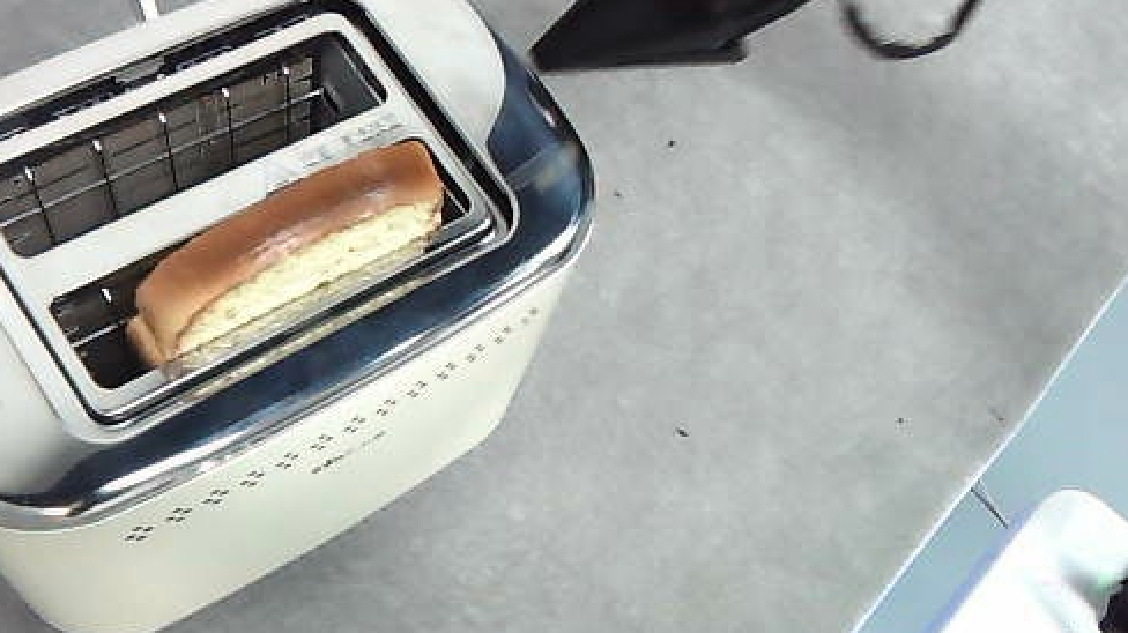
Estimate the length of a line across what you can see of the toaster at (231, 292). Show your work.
Actual size ≈ 21.8 cm
Opposite edges: (99, 40), (352, 523)
Size in pixels = sqrt((352 - 99)^2 + (523 - 40)^2) = 545 px
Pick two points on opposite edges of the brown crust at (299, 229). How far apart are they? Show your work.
Actual size ≈ 11.2 cm
Opposite edges: (131, 326), (429, 155)
Size in pixels = sqrt((429 - 131)^2 + (326 - 155)^2) = 344 px
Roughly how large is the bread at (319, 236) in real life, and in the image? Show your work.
Actual size ≈ 11.2 cm
Opposite edges: (127, 334), (438, 176)
Size in pixels = sqrt((438 - 127)^2 + (334 - 176)^2) = 349 px
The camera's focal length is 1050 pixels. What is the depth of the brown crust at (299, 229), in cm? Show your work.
Distance from the camera = focal length * actual size / size in pixels = 1050 * 11.2 / 344 = 34.2 cm
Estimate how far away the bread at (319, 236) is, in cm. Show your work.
Distance from the camera = focal length * actual size / size in pixels = 1050 * 11.2 / 349 = 33.7 cm
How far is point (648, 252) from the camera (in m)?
0.59
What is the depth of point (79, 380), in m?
0.32
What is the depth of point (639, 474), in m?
0.54
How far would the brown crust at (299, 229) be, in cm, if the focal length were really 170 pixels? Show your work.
Distance from the camera = focal length * actual size / size in pixels = 170 * 11.2 / 344 = 5.5 cm
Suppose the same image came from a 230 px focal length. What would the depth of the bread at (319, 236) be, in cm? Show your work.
Distance from the camera = focal length * actual size / size in pixels = 230 * 11.2 / 349 = 7.4 cm
